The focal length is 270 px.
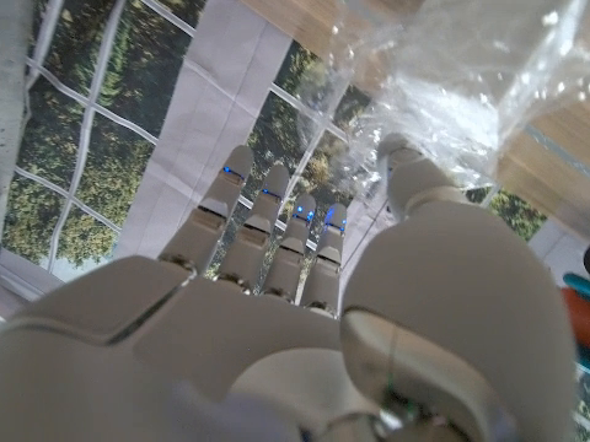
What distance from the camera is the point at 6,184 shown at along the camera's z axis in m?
0.635

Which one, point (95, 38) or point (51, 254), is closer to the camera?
point (95, 38)

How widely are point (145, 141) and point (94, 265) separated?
0.990 feet

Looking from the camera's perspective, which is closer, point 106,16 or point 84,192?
point 106,16

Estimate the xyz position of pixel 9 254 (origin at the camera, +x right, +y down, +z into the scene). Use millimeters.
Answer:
(-670, 75, 695)

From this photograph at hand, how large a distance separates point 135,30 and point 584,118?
62.8 centimetres

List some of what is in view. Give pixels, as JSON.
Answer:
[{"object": "plastic wrap", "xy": [471, 100]}]

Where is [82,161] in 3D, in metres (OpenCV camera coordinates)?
(-0.433, -0.112, 0.600)

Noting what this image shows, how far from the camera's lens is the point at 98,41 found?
522 mm

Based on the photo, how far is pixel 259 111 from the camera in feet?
1.712

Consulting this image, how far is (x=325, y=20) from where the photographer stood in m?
0.307

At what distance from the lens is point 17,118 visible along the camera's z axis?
0.605 metres

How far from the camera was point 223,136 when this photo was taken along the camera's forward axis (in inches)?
21.36

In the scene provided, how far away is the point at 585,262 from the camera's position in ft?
1.102

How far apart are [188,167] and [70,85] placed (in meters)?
0.243

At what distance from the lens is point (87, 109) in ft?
1.831

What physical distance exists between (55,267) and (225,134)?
0.511 meters

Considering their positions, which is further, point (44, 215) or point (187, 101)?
point (44, 215)
